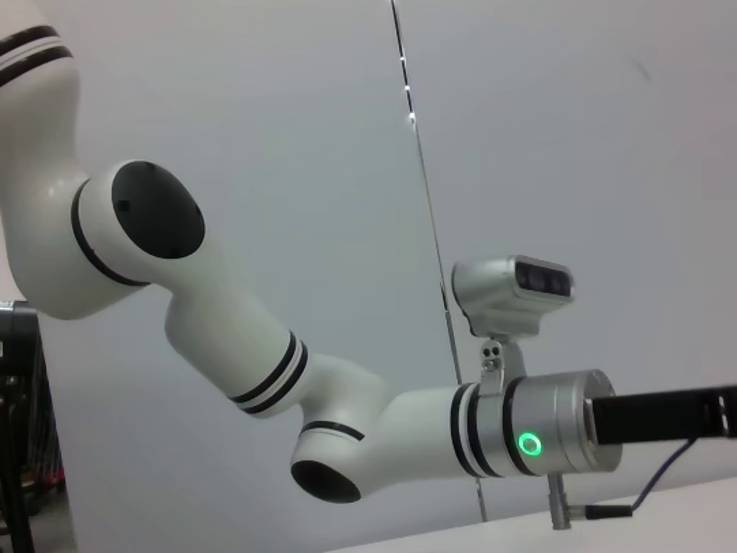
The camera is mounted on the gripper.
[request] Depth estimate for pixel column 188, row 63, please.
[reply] 860 mm
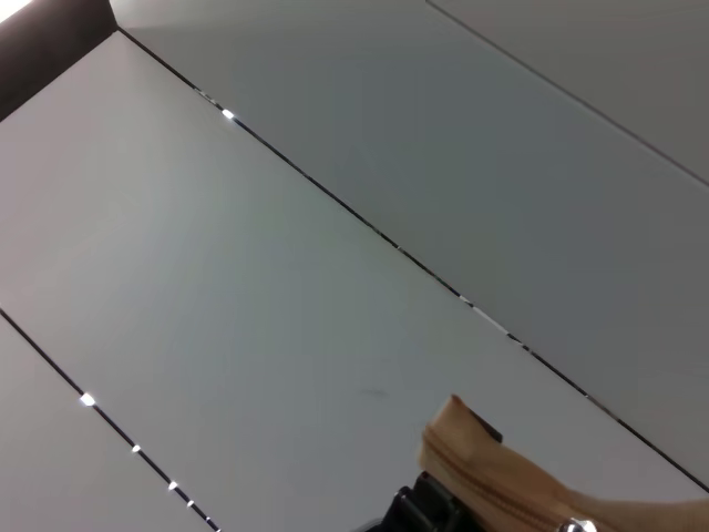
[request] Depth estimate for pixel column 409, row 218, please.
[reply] 841 mm
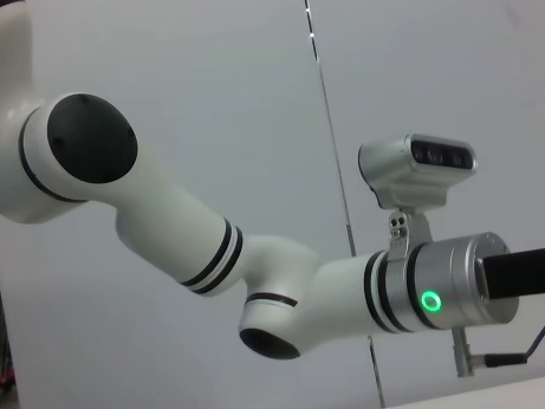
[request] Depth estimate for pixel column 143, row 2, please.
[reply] 859 mm
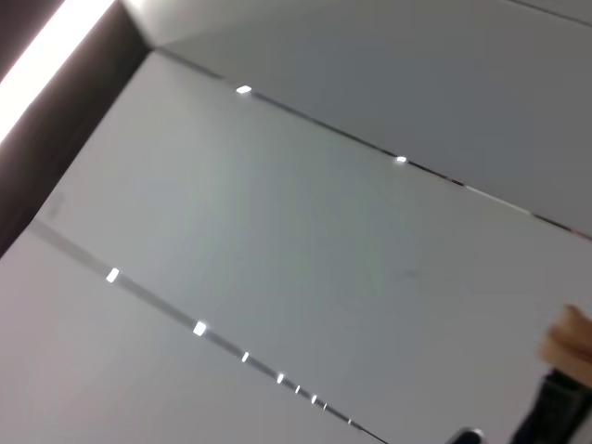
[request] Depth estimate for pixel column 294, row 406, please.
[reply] 860 mm
